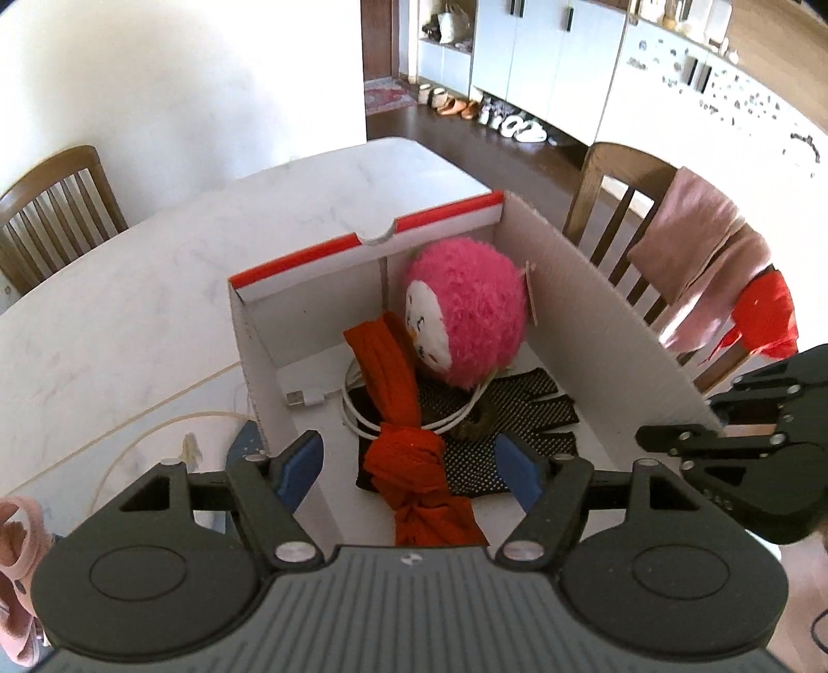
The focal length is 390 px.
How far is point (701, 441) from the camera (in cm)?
15.6
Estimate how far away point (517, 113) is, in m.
2.02
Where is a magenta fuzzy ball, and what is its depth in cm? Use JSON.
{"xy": [478, 286], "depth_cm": 22.3}
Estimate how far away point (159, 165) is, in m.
0.89
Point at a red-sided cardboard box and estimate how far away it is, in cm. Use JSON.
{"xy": [294, 305], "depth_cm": 25.5}
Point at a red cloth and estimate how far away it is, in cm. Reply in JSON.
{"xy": [403, 458], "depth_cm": 21.1}
